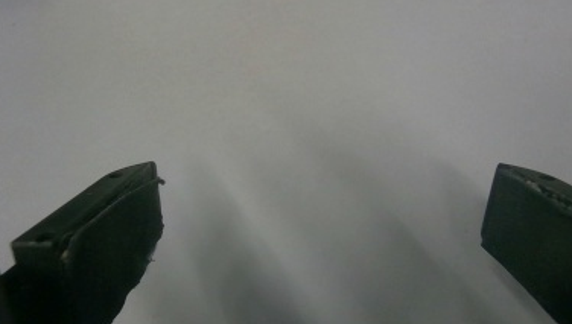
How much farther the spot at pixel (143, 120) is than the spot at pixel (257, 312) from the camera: 1.8 in.
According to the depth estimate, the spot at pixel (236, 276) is 4.6 in from the camera.
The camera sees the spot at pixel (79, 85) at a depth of 6.9 in.
